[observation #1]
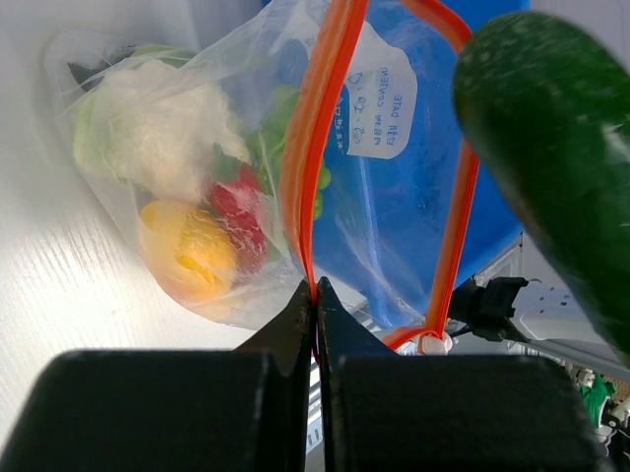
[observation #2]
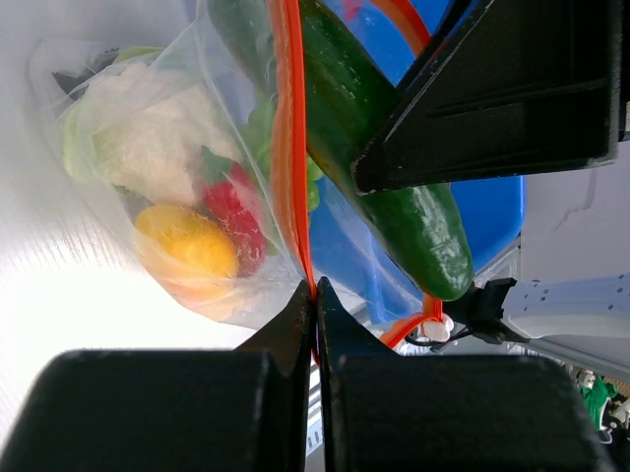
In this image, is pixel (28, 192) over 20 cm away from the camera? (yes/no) Yes.
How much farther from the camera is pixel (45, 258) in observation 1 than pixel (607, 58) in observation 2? 17.3 cm.
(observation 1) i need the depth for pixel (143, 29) 29.0 cm.
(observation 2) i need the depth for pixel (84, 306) 29.4 cm.
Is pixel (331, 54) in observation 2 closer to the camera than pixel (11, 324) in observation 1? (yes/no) Yes.
